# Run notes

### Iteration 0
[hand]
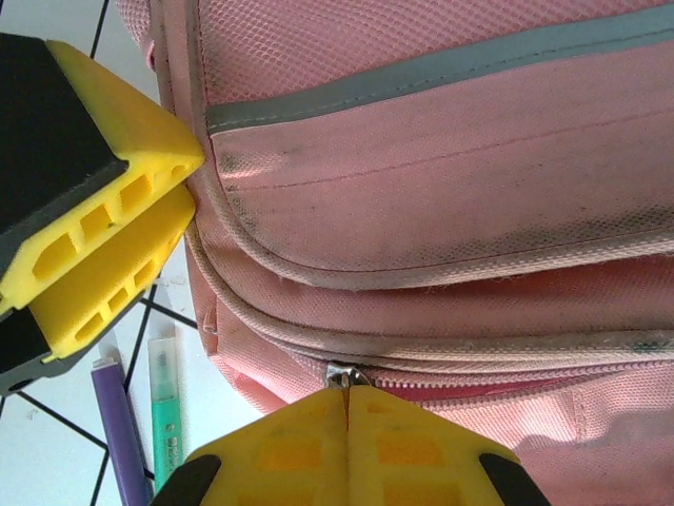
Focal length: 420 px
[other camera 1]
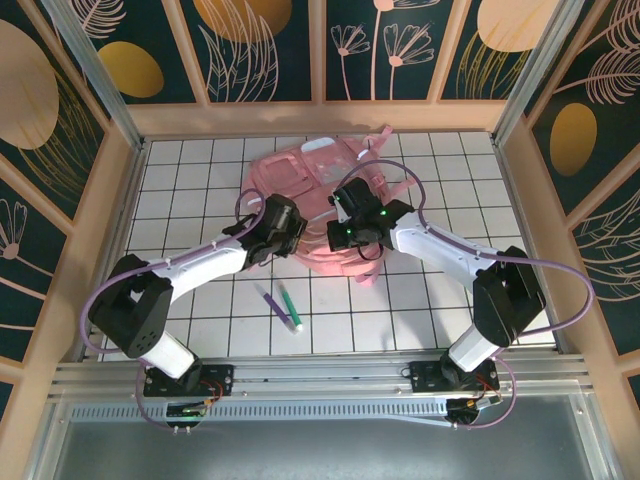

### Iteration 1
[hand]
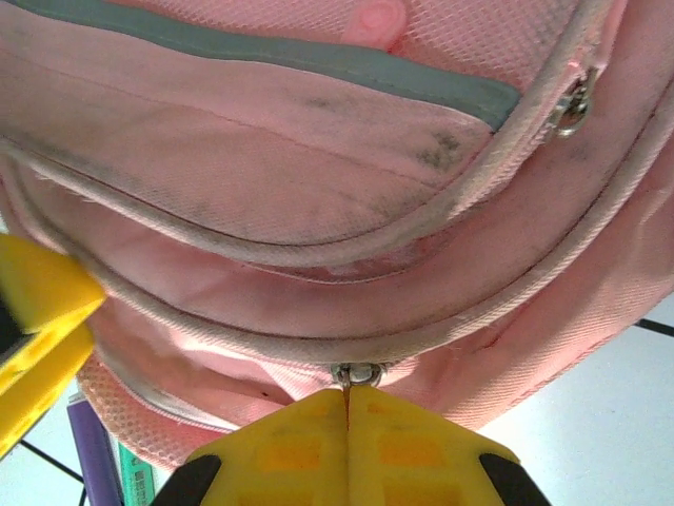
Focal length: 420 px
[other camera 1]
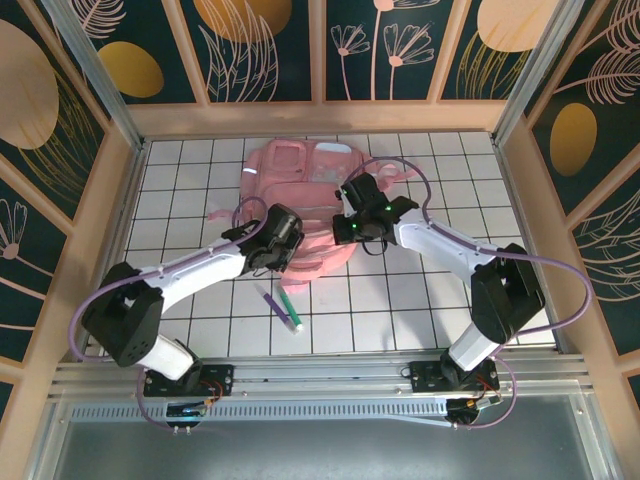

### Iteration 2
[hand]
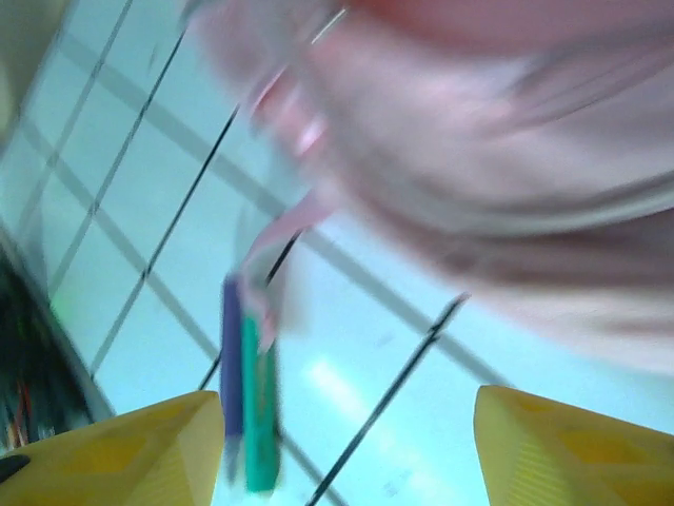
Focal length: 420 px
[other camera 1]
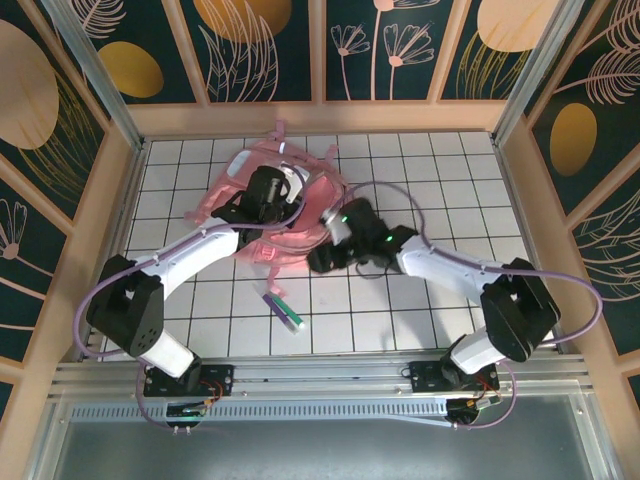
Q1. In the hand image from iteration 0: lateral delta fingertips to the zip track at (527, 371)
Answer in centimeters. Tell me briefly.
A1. It comes to 5 centimeters to the right.

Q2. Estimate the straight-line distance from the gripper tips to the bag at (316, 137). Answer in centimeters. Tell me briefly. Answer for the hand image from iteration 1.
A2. Around 7 centimeters, I'd say.

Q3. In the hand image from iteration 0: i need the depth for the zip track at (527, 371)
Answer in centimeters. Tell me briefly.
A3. Close to 11 centimeters.

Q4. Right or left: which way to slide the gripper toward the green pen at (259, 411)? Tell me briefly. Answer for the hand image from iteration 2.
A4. Confirmed: left.

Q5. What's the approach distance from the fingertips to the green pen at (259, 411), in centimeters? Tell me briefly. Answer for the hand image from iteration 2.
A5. 10 centimeters ahead.

